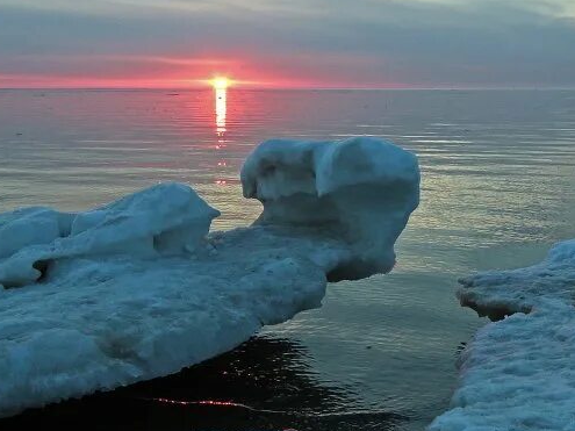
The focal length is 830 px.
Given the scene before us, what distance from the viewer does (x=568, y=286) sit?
11.1 metres

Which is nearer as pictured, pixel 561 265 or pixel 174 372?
pixel 174 372

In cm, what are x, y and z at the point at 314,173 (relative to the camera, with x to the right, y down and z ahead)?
(43, -65, 1291)

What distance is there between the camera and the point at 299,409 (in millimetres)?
8156

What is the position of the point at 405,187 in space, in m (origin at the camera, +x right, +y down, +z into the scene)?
(1.76, -0.41, 12.09)

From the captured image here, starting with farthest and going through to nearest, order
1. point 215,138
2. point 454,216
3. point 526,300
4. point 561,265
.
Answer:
1. point 215,138
2. point 454,216
3. point 561,265
4. point 526,300

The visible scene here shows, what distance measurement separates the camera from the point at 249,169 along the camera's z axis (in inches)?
530

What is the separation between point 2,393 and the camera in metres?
8.04

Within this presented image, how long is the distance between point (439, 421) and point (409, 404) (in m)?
2.05

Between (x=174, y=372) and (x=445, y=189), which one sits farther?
(x=445, y=189)

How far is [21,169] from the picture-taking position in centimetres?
2983

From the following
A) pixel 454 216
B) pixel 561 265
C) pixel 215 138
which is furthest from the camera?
pixel 215 138

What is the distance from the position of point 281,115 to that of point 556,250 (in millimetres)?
63852

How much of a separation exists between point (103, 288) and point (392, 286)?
15.9 feet

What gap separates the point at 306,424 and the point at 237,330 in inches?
84.8

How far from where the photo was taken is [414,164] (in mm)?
11866

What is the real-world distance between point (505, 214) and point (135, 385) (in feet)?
40.7

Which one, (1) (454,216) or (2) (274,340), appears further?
(1) (454,216)

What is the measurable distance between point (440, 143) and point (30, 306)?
3439cm

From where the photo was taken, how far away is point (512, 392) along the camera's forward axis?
21.9ft

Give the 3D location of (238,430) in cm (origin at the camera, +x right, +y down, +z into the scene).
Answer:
(-42, 193, 763)

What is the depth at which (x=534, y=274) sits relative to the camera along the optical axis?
39.6ft

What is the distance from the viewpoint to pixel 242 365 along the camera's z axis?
968 cm
